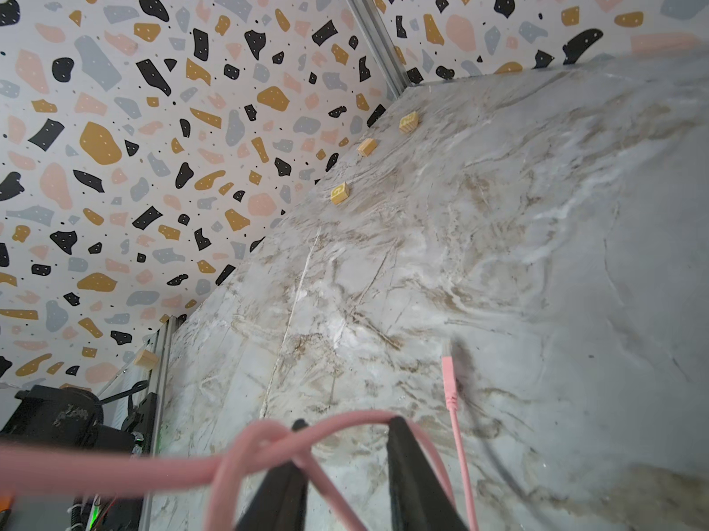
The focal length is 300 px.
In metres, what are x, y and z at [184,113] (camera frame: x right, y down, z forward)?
(-0.324, -0.270, 0.559)

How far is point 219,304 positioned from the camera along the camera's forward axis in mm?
568

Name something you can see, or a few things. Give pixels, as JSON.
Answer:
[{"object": "pink cable", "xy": [335, 421]}]

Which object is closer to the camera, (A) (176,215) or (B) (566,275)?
(B) (566,275)

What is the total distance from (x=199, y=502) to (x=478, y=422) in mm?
295

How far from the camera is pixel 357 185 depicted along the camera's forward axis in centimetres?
51.8

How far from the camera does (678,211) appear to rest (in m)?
0.210

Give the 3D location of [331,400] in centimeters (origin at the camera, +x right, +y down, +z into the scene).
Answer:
(-2.2, 12.1, 28.6)

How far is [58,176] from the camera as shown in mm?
515

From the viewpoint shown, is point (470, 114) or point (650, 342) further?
point (470, 114)

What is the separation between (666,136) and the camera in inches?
9.71

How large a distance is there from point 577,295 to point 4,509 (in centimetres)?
99.3

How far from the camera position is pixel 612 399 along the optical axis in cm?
17.4

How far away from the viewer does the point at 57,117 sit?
1.604ft

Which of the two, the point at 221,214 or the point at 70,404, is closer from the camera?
the point at 70,404

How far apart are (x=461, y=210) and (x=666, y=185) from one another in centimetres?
15.5

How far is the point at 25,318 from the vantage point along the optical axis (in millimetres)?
566

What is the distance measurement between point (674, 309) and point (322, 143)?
63.6cm
